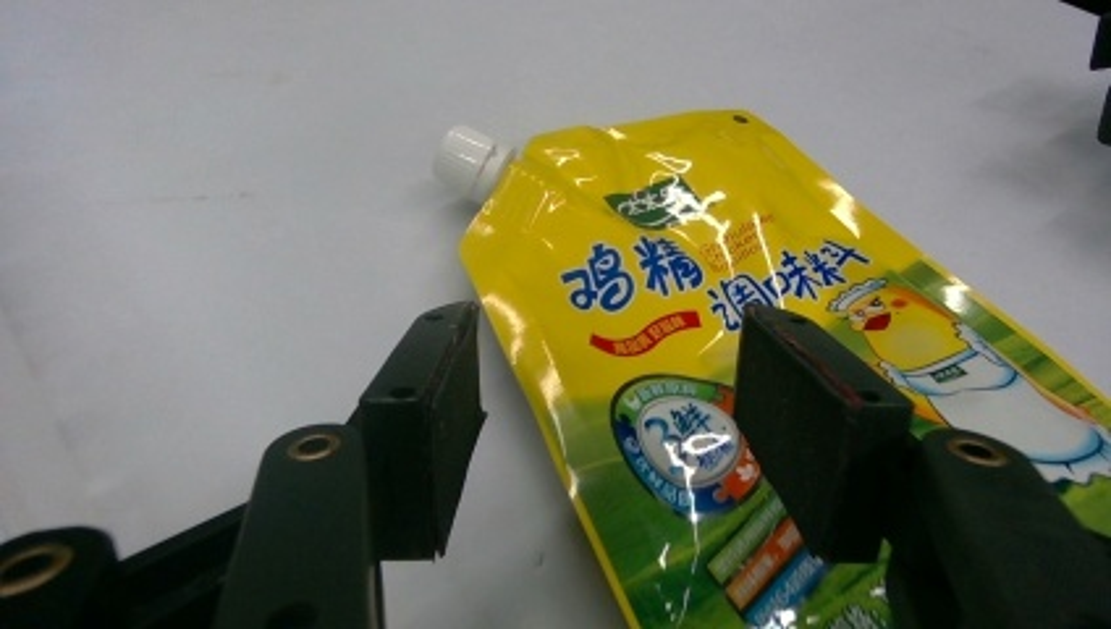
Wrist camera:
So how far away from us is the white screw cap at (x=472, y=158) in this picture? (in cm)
Depth: 17.8 centimeters.
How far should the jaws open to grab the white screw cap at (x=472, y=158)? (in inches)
Roughly 0.8 inches.
